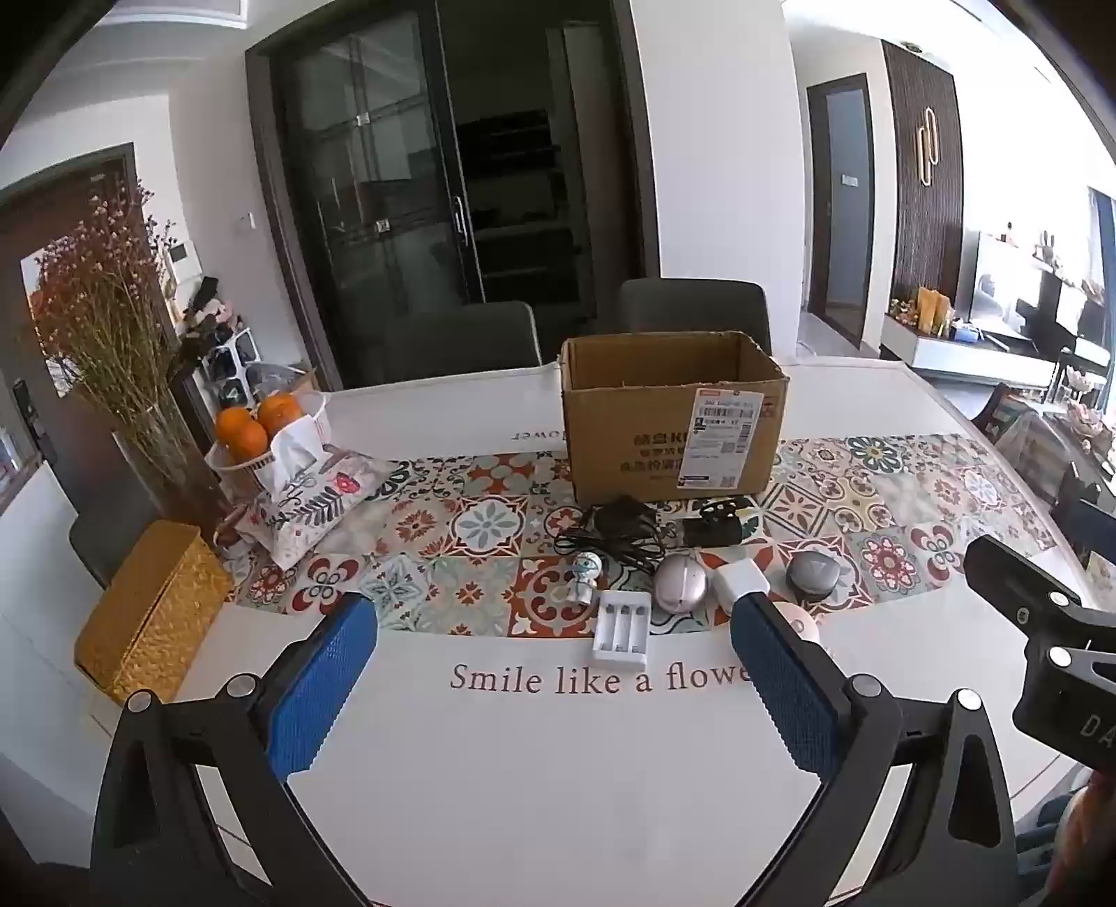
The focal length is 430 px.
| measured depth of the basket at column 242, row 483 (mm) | 577 |
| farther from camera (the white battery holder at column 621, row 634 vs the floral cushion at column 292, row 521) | floral cushion |
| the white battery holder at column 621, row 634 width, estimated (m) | 0.049 |
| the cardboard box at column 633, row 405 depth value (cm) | 41.3 |
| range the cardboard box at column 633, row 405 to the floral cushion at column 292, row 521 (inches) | 16.9 |
